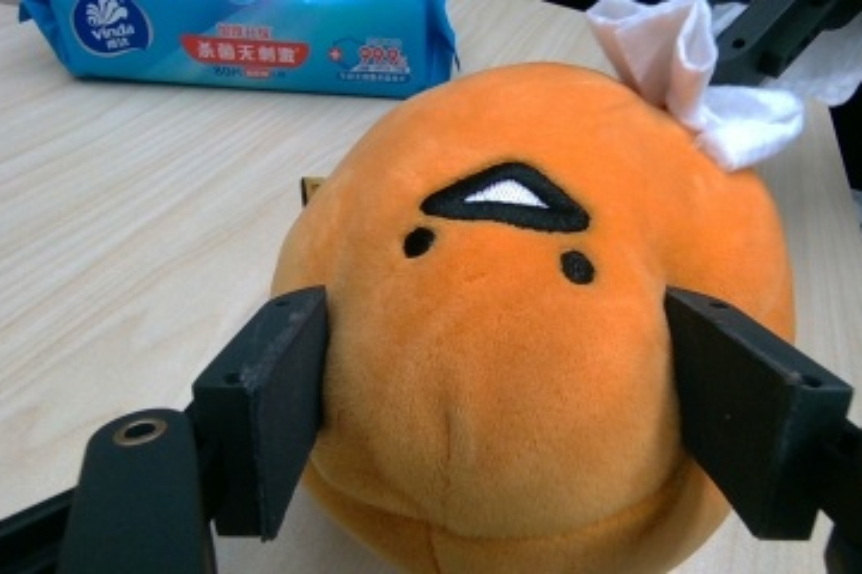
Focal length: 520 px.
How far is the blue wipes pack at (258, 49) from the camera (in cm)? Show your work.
Physical size ≈ 20.0 cm
Edges: (53, 49), (453, 49)
Apparent size = 453 - 53 = 400 px
Distance = focal length × physical size / apparent size = 520 × 20.0 / 400 = 26.0 cm
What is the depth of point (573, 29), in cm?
40.6
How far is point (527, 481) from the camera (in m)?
0.069
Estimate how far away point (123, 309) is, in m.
0.174
